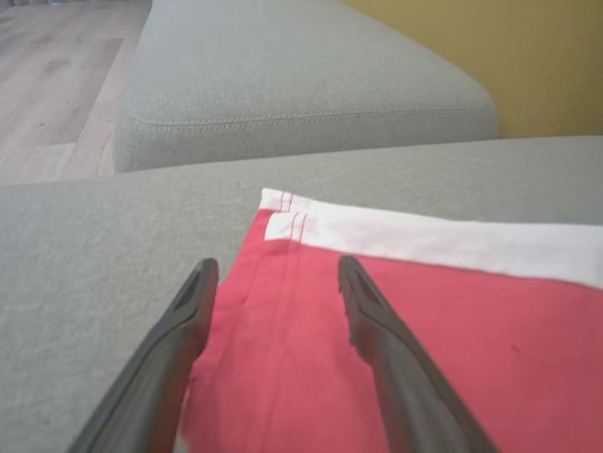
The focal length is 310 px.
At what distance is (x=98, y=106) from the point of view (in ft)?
3.523

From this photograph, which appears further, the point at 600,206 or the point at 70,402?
the point at 600,206

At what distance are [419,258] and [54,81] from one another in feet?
5.381

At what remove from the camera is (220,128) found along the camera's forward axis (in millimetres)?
352

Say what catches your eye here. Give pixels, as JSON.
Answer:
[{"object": "garment", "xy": [439, 352]}]

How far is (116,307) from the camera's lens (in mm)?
124

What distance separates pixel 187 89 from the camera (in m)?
0.366

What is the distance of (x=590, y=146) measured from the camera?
0.283 meters

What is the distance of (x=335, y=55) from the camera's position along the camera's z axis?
45.3 centimetres

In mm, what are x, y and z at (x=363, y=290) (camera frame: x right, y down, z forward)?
(17, 18, 88)

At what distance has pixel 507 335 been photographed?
12.6 cm

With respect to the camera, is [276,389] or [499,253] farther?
[499,253]

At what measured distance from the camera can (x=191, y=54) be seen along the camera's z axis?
428 mm

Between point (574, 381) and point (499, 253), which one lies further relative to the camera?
point (499, 253)

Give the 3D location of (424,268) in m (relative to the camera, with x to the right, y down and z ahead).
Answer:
(0.059, 0.021, 0.152)

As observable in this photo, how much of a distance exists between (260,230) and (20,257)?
0.124m

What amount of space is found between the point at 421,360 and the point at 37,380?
129 millimetres

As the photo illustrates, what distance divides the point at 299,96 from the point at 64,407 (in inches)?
14.73
